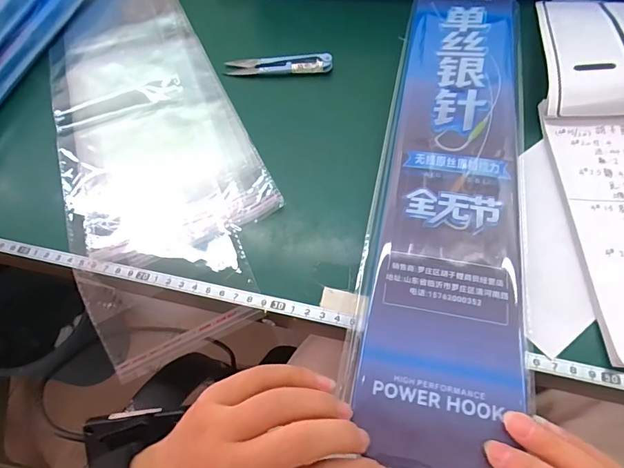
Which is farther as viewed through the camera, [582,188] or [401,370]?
[582,188]

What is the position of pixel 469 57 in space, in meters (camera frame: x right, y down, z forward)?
(0.135, -0.152, 0.358)

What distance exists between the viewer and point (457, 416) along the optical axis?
21.3 centimetres

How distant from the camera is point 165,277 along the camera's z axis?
290 millimetres

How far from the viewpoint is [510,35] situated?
38.0 cm

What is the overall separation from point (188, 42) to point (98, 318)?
11.33 inches

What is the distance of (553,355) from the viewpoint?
0.810ft

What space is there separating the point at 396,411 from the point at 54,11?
514 millimetres

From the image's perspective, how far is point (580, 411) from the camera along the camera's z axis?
0.326 meters

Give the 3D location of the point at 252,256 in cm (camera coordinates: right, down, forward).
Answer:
(-4.1, 1.6, 29.2)

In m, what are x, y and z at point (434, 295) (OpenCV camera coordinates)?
(0.073, 0.036, 0.248)

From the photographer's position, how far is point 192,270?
290mm

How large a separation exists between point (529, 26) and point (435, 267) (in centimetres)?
29.9

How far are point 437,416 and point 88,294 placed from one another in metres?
0.243

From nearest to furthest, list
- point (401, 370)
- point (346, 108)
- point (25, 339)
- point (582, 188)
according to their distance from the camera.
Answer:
1. point (401, 370)
2. point (582, 188)
3. point (346, 108)
4. point (25, 339)

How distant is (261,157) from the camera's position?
13.25 inches

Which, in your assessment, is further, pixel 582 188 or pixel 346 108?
pixel 346 108

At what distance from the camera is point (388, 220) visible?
0.281 metres

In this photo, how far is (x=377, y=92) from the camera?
0.390 meters

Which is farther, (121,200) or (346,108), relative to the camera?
(346,108)

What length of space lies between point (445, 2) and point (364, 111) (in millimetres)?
144

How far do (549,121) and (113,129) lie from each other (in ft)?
1.214

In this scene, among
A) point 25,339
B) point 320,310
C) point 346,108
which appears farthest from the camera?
point 25,339
